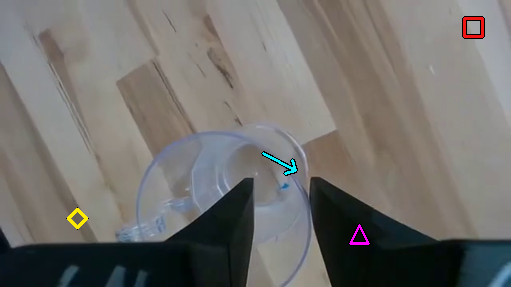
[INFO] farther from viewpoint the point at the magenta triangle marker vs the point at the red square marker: point at the red square marker
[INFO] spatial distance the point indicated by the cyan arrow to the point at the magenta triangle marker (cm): 11.6
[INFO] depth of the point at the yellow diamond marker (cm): 22.5
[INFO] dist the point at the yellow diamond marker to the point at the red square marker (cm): 32.1
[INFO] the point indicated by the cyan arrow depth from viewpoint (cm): 17.9
